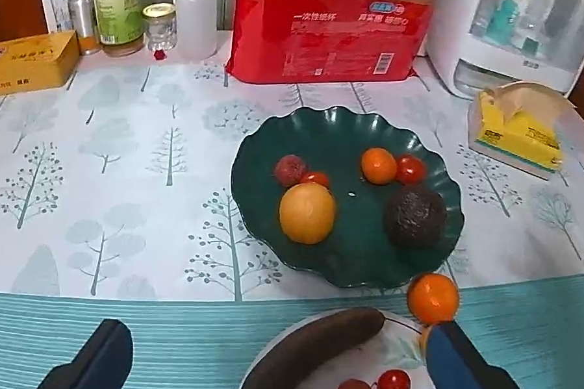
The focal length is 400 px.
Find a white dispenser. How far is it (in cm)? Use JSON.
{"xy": [523, 13], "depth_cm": 50.4}
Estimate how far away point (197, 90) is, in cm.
51.5
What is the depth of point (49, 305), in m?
0.305
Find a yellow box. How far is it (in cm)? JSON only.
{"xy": [36, 63], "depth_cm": 47.0}
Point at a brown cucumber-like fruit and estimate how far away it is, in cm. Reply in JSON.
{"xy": [271, 382], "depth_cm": 25.9}
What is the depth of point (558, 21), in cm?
47.8
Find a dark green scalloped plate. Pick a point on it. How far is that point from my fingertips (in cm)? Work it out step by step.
Where the fingertips would meet: pixel (273, 321), depth ~ 13.1 cm
Dark green scalloped plate: pixel (354, 256), depth ~ 36.3 cm
Forward = object depth - fingertip depth = 36.3 - 13.1 = 23.2 cm
Right of the fingertips ~ 7.4 cm
Down from the fingertips ~ 0.2 cm
Total distance = sqrt(forward**2 + right**2 + down**2) = sqrt(23.2**2 + 7.4**2 + 0.2**2) = 24.4 cm
